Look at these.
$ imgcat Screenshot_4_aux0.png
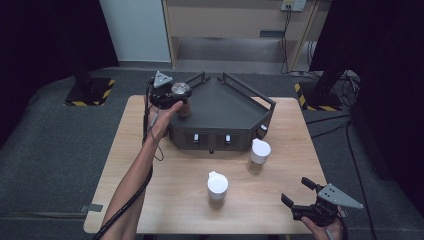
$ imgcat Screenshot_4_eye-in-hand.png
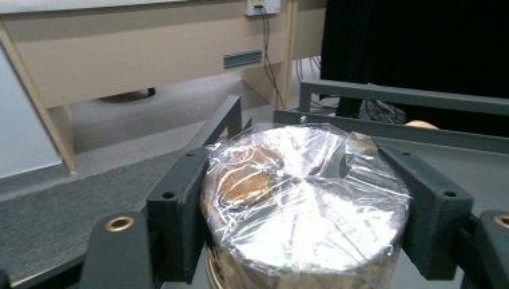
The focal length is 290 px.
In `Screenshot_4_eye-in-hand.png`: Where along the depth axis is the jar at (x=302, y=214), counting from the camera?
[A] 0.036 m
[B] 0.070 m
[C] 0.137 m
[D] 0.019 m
[B]
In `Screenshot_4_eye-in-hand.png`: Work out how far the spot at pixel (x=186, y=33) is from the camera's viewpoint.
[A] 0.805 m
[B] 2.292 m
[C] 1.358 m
[C]
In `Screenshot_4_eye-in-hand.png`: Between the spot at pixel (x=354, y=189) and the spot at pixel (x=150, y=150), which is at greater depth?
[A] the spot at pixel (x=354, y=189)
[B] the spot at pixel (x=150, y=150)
[B]
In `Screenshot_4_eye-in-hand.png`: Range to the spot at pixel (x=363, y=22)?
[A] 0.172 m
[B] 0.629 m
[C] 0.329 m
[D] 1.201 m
[D]
